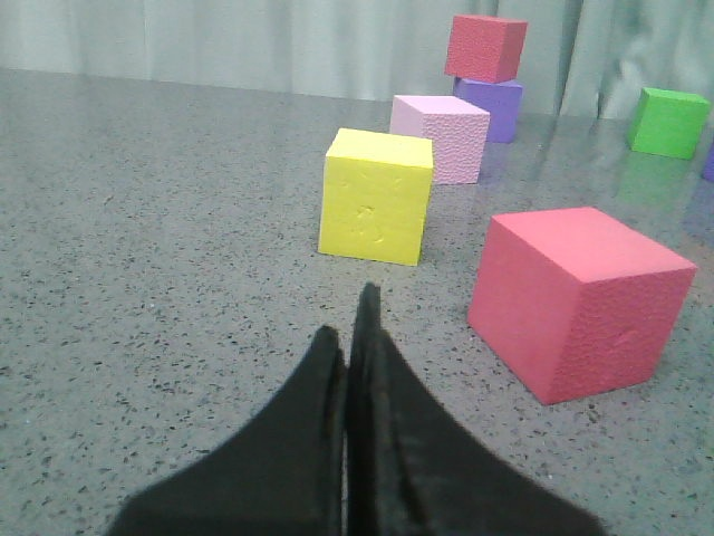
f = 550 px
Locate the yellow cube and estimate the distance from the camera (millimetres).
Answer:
(x=374, y=194), 307 mm
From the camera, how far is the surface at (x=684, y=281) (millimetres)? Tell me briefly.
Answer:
Roughly 222 mm from the viewpoint.
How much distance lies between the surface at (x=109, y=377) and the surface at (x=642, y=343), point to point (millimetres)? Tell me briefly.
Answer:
Roughly 218 mm.
